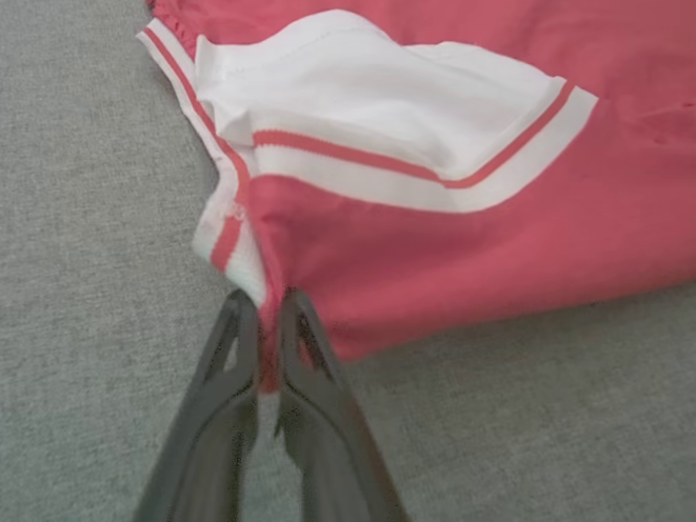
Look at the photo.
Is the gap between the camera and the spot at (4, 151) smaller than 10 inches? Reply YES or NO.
YES
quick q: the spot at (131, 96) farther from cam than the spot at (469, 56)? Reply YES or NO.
NO
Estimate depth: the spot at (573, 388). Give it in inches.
It's roughly 6.1 inches from the lens.
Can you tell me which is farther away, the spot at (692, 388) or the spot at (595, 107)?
I'd go with the spot at (595, 107).
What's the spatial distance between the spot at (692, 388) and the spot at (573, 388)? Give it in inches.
Just about 1.6 inches.
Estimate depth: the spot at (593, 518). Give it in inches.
It's 5.4 inches away.
